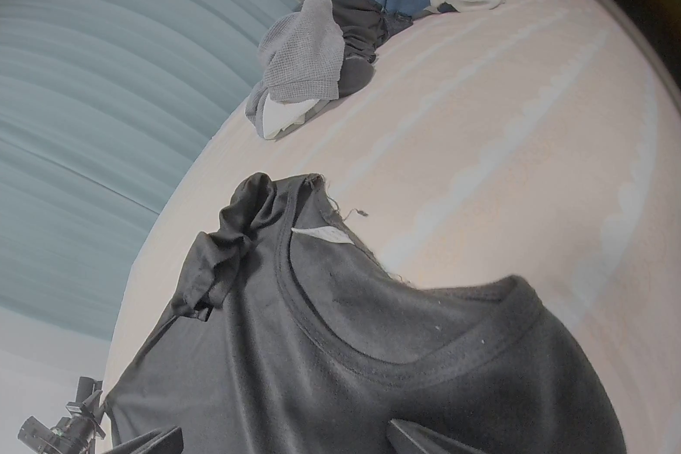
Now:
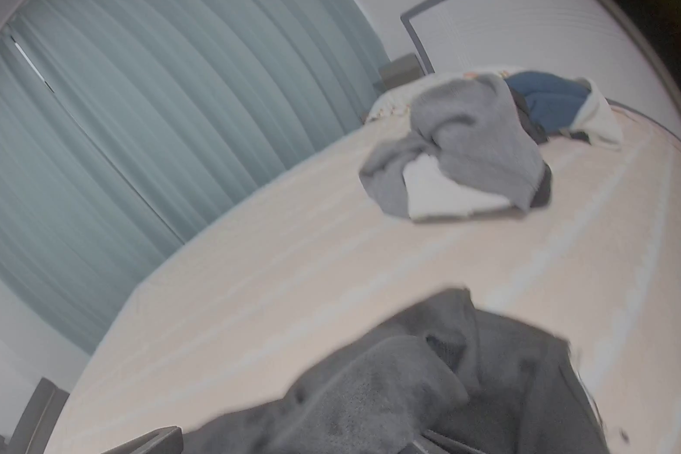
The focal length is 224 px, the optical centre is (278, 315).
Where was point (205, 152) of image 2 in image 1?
[152, 126]
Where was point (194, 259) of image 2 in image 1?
[166, 222]
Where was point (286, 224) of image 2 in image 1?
[216, 170]
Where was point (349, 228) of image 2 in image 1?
[244, 159]
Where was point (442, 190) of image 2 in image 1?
[278, 111]
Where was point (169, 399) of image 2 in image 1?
[158, 312]
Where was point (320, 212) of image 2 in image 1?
[234, 153]
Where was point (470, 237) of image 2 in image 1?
[298, 136]
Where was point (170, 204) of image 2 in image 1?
[137, 183]
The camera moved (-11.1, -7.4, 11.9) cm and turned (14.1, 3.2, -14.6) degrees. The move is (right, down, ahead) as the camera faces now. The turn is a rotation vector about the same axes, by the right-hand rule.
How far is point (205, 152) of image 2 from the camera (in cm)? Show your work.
Same point in image 1: (152, 126)
Lens distortion: too large to triangulate
Depth by eye ≈ 104.5 cm
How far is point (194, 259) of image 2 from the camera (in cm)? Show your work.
Same point in image 1: (166, 222)
Lens distortion: too large to triangulate
Depth by eye ≈ 65.8 cm
